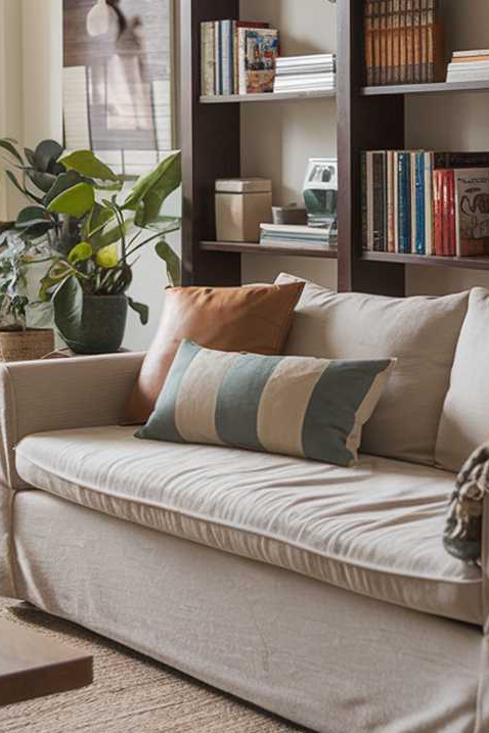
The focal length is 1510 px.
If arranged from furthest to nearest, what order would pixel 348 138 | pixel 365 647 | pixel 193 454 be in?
pixel 348 138 > pixel 193 454 > pixel 365 647

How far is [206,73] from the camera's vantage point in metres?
4.77

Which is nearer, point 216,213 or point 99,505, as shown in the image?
point 99,505

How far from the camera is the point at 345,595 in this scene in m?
2.80

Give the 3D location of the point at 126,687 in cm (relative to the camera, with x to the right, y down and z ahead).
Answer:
(-25, 67, 322)

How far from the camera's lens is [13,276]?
5.28 meters

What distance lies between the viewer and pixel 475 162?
4.08 metres

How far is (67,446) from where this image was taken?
3.52m

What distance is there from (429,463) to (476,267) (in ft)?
2.61

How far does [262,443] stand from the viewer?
3.32 meters

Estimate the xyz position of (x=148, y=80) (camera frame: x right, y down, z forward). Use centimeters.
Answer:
(-34, -103, 535)

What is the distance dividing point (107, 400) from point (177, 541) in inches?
27.5

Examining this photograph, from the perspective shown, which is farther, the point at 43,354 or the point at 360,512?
the point at 43,354

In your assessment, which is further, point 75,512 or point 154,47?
point 154,47

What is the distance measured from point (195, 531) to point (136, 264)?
8.55 ft

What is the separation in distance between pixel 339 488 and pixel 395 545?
374 millimetres

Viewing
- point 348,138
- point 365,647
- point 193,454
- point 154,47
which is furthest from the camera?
point 154,47

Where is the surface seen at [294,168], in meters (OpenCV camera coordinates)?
(0.16, -0.63, 4.79)

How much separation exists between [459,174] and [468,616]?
1.76 meters

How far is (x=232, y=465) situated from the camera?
3215mm

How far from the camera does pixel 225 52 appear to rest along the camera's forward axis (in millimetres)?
4688

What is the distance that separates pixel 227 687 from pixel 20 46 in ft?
12.2

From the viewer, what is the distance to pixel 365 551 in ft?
8.83
